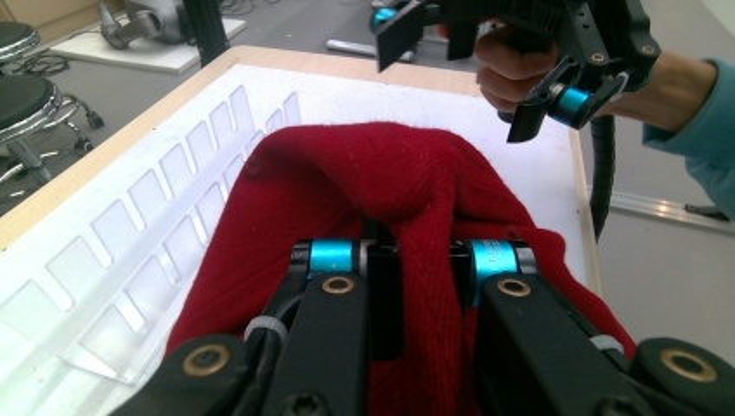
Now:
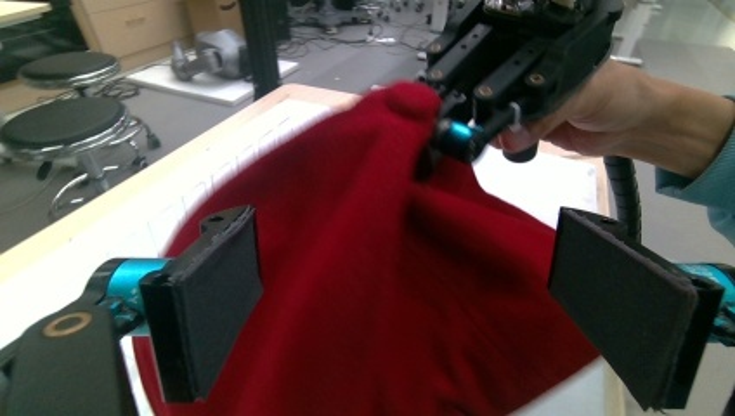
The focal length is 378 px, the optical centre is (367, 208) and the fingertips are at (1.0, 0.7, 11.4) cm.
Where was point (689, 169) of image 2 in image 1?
[673, 124]
